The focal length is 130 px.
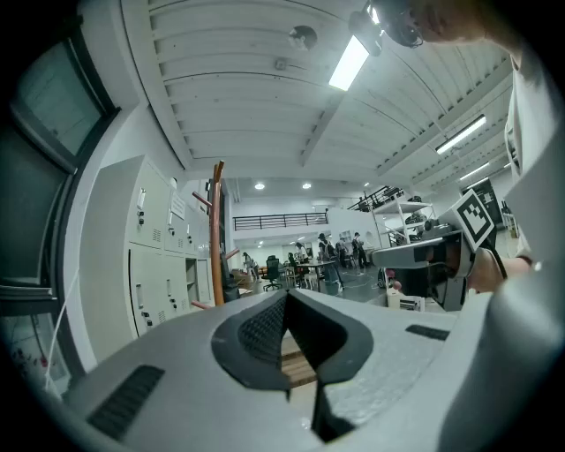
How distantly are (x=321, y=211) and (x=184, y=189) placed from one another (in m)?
4.776

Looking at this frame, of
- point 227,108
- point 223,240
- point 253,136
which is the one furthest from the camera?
point 223,240

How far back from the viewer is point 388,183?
290.8 cm

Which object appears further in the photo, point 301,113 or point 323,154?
point 323,154

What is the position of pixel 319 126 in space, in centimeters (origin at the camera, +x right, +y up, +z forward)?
(48.2, 134.5, 155.7)

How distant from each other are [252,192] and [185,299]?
4.654 m

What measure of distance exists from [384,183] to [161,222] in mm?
4159

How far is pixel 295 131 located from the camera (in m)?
1.648

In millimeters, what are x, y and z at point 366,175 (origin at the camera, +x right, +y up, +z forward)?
(1886, 1130, 2657)

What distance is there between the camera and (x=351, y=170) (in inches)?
99.82

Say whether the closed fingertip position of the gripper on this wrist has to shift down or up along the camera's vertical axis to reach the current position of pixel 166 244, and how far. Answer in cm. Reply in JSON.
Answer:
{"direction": "down", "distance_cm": 7.4}

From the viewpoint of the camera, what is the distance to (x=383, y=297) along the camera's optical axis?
81.39 inches

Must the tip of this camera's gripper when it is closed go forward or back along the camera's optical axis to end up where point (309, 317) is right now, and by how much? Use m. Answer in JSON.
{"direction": "back", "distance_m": 0.034}

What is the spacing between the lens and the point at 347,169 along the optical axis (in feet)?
8.217

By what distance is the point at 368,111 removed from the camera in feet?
4.267

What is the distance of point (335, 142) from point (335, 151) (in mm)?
211

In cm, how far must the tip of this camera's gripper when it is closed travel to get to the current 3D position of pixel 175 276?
101.2

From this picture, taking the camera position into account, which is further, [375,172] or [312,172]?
[375,172]

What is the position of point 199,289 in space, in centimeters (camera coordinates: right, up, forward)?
(-81.2, -61.8, 108.3)

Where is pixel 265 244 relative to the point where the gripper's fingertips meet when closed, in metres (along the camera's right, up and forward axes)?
(-0.721, -0.725, 4.949)

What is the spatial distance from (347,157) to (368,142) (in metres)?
0.489

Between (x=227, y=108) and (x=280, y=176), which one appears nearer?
(x=227, y=108)

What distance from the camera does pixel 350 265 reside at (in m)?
4.854

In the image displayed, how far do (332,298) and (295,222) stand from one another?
508.5 cm

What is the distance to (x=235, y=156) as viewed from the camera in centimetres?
195.0

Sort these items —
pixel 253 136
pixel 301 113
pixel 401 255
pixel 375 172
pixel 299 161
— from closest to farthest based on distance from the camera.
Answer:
pixel 401 255, pixel 301 113, pixel 253 136, pixel 299 161, pixel 375 172

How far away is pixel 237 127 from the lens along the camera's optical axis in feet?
4.756
